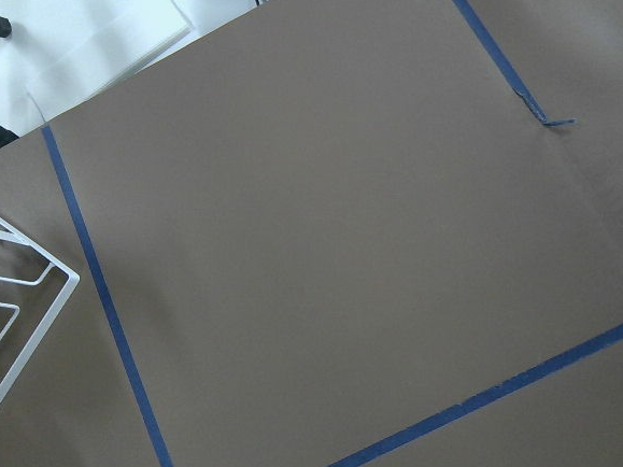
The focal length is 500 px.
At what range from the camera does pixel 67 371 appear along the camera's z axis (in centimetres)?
43.9

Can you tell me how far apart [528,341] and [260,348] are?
210mm

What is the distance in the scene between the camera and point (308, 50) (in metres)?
0.461

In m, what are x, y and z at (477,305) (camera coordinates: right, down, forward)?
(0.130, 0.056, 0.390)

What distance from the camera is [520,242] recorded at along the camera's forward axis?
0.394 metres

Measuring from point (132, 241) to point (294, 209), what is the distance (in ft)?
0.493

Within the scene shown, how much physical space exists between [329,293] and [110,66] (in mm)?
453

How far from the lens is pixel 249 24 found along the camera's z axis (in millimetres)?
477

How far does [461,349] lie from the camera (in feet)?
1.266

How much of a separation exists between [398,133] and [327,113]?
0.066 m

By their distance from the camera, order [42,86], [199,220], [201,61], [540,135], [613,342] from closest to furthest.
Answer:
[613,342] < [540,135] < [199,220] < [201,61] < [42,86]

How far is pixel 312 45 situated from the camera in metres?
0.461

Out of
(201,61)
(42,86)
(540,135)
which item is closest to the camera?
(540,135)

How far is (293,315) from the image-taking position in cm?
41.4

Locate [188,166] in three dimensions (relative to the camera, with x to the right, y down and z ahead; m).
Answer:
(-0.112, -0.061, 0.458)

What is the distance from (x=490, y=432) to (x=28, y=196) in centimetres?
45.8

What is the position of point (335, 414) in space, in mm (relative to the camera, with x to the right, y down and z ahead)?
(19, 142, 392)

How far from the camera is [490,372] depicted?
379 millimetres

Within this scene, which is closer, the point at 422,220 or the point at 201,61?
the point at 422,220

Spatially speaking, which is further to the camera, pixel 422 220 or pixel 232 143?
pixel 232 143

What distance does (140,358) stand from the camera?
0.429 meters

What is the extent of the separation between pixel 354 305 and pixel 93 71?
486 mm

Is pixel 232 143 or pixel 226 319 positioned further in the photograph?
pixel 232 143
